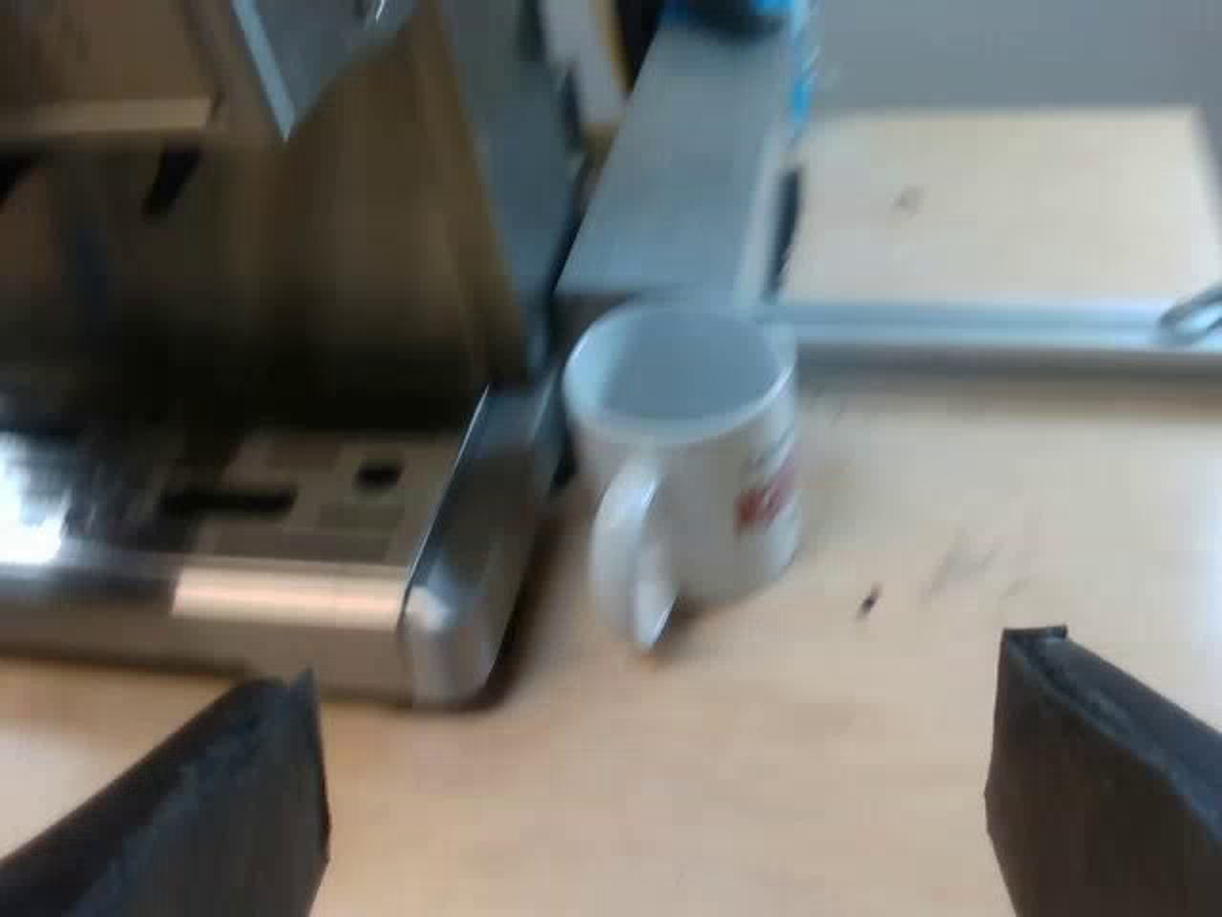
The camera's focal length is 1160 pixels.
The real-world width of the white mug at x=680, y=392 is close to 7.8 cm.
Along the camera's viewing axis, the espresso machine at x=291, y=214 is 44.8 cm out.
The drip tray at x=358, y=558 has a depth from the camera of 41.0 cm.
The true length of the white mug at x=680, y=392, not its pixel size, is 11.1 cm.
